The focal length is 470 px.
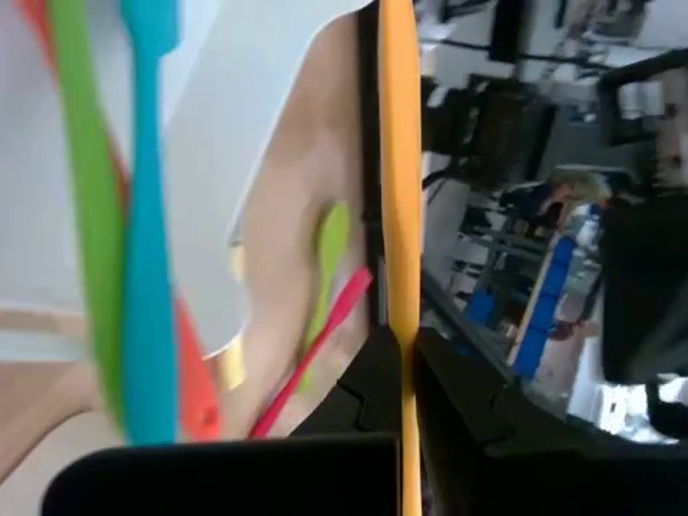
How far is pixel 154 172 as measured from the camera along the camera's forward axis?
14.7 centimetres

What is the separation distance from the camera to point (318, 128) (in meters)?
0.36

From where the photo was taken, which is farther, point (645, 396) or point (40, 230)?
point (645, 396)

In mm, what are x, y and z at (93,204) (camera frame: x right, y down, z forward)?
(-71, -15, 134)

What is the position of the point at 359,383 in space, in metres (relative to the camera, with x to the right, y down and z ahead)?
(0.003, 0.021, 0.076)

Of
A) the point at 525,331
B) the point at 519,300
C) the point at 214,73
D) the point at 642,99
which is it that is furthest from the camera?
the point at 519,300

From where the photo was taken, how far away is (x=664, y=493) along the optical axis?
0.03 metres

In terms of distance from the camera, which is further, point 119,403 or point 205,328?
point 205,328

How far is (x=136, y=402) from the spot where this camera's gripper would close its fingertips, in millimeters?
71

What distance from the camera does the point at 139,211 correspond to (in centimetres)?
13.9

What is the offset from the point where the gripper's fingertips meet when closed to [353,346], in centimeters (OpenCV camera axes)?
(-0.2, 9.1, 47.8)

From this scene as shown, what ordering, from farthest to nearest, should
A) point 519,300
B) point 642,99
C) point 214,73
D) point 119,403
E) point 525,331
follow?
point 519,300 → point 525,331 → point 214,73 → point 642,99 → point 119,403

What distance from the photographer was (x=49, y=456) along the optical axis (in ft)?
0.73

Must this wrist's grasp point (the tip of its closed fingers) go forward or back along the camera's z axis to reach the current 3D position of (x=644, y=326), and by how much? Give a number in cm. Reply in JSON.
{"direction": "forward", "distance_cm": 4.5}

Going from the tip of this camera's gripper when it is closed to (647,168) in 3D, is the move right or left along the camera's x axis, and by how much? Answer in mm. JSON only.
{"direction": "right", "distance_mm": 113}

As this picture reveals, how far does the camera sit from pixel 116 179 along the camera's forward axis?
139mm

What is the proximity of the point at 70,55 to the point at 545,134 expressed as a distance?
33.7cm

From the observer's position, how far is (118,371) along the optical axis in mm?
124

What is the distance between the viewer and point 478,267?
15.957ft

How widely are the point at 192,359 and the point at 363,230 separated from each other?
354 millimetres

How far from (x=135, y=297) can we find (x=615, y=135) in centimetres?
20.1

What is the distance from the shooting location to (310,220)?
1.291 ft

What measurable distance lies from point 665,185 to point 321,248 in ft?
0.89

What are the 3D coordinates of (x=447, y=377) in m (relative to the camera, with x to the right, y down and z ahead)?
(0.017, 0.020, 0.077)

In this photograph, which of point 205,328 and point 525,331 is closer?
point 205,328

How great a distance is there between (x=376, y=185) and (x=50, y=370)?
33.7cm

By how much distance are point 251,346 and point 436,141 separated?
0.766 feet
